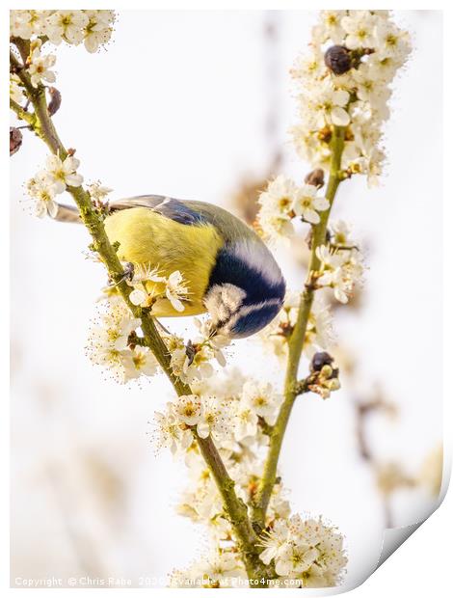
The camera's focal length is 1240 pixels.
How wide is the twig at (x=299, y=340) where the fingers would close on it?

About 0.5 cm

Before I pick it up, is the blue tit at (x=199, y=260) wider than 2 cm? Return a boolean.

True

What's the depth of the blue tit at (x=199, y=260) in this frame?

About 52.9 cm

